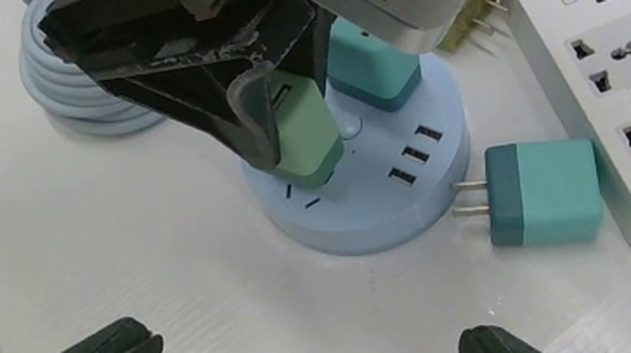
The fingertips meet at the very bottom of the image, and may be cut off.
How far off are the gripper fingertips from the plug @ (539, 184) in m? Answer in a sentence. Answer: The straight-line distance between the gripper tips and the plug @ (539, 184) is 0.172 m.
